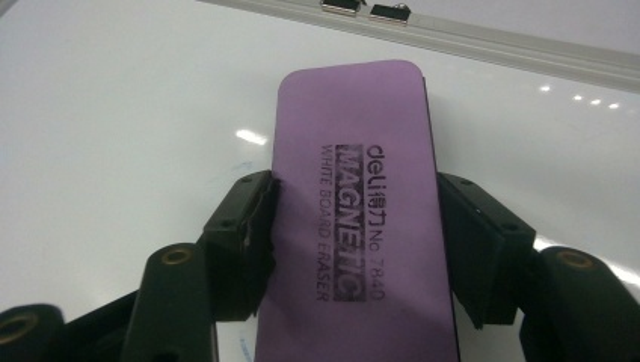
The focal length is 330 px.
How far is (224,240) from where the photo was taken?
0.068m

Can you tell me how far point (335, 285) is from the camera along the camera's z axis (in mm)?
80

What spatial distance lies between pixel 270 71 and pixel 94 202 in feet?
0.327

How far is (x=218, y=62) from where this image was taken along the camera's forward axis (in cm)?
16.5

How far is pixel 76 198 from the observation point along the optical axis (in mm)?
147

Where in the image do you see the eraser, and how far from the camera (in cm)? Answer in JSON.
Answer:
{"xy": [355, 219], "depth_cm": 8.5}

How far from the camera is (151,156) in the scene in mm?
149

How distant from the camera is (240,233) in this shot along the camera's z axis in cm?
6.9

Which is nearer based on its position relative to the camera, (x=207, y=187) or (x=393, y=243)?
(x=393, y=243)

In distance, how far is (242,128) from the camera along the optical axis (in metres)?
0.147

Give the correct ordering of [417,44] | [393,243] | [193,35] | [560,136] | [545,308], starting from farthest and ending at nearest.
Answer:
[193,35], [417,44], [560,136], [393,243], [545,308]

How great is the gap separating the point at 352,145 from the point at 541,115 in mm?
88

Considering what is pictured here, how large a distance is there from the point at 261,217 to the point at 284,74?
3.79 inches

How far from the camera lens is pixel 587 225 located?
4.37 inches

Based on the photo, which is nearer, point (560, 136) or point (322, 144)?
point (322, 144)

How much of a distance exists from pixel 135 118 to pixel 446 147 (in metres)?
0.144

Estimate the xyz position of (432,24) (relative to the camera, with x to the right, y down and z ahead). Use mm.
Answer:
(52, -72, 151)

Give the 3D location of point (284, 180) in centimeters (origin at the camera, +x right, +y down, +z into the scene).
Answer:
(-1.0, 0.0, 9.2)
